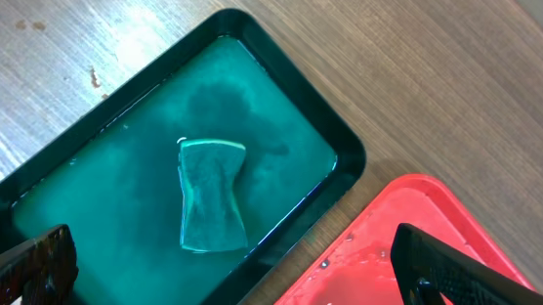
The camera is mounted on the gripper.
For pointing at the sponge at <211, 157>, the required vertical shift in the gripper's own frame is down.
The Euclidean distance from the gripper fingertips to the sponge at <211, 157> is 16.9 cm.
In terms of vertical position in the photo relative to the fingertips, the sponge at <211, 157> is further up.
